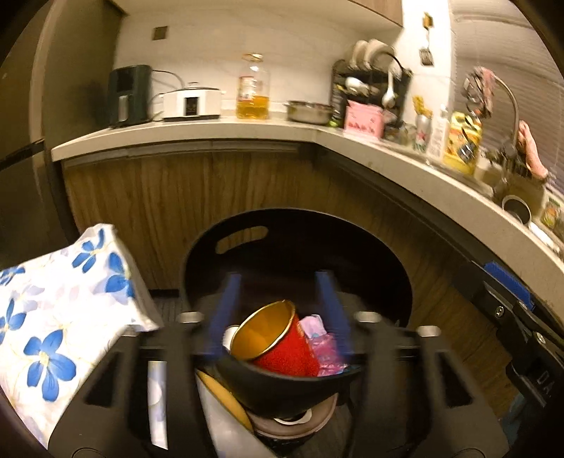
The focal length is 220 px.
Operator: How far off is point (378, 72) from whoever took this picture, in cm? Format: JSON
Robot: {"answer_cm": 75.5}
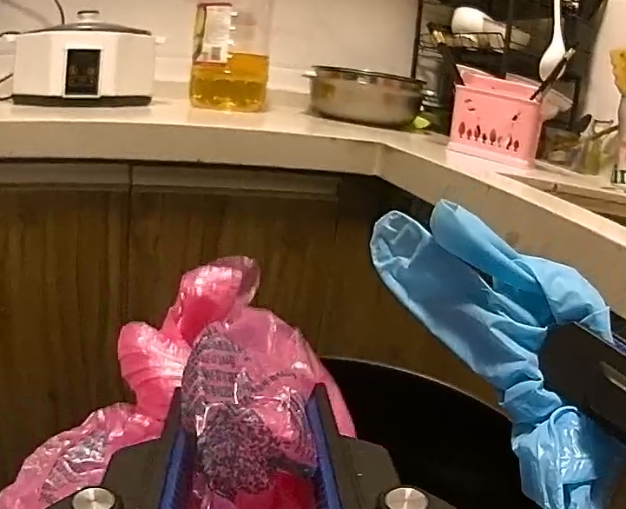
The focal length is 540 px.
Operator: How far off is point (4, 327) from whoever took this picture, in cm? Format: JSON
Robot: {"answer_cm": 66.2}
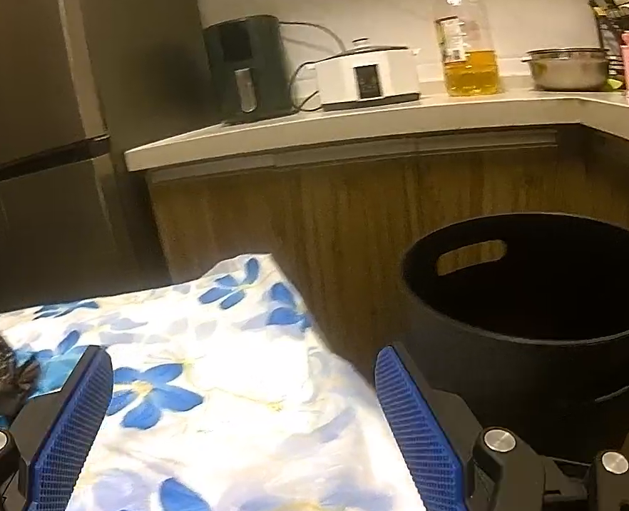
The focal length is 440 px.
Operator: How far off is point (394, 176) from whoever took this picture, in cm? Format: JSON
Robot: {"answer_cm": 84.3}
